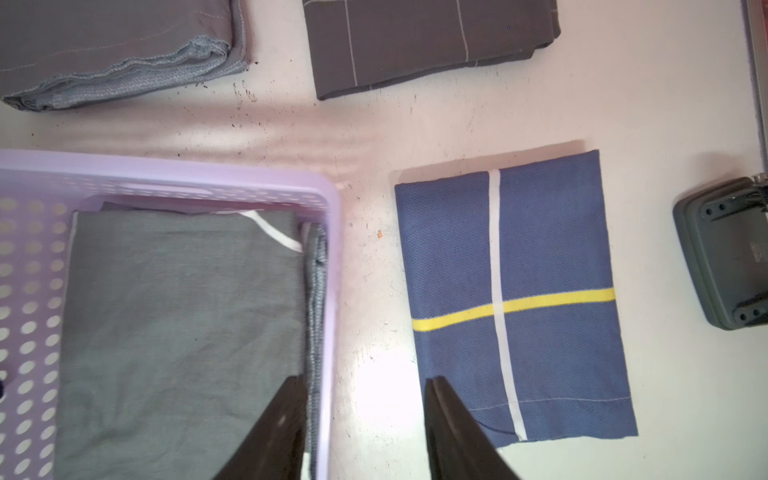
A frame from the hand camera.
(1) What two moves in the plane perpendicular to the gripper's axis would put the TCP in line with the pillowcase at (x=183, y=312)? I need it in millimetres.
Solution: Go 140 mm to the left and 43 mm down.
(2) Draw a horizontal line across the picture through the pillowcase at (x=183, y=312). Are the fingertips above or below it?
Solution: The fingertips appear below the pillowcase at (x=183, y=312) in the picture.
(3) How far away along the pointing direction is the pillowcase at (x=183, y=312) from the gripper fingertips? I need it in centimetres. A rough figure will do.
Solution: Roughly 9 cm ahead of the tips.
